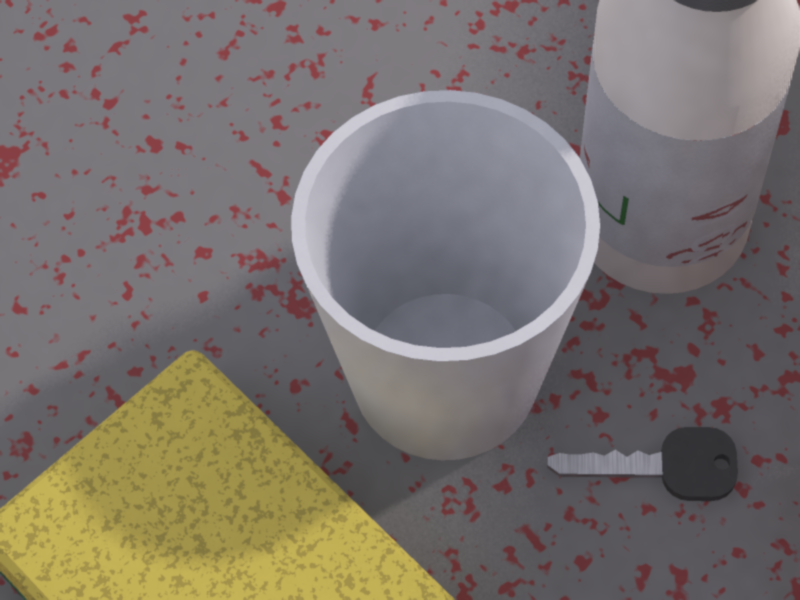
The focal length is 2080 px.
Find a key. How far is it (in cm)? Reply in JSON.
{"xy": [672, 464], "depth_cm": 50.8}
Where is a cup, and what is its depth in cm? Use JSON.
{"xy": [445, 263], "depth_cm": 51.8}
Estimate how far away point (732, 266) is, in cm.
53.6
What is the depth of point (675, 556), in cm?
50.1
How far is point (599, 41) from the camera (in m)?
0.46
